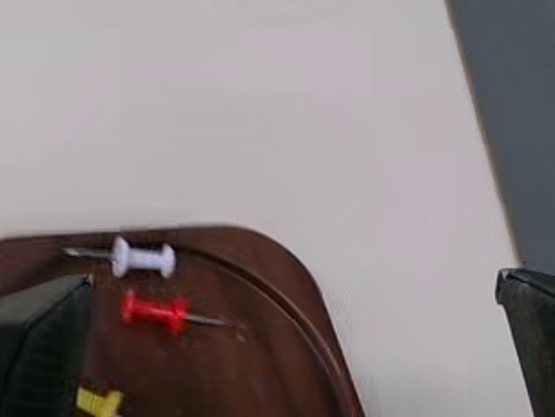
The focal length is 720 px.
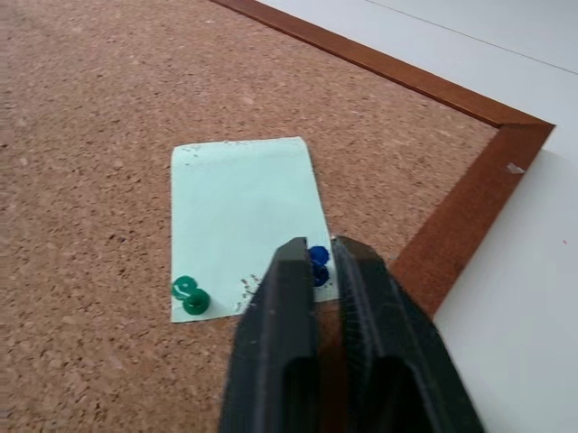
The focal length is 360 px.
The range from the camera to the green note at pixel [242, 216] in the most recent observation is 12 cm.
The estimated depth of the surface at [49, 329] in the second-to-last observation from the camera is 8 cm.
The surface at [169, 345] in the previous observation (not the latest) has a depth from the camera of 23 cm.
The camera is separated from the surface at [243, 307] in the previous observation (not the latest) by 24 cm.
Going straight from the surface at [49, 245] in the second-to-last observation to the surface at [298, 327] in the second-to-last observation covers 9 cm.
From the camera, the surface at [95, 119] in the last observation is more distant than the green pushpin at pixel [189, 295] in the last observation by 6 cm.
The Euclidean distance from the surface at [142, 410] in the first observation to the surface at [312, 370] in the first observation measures 6 cm.
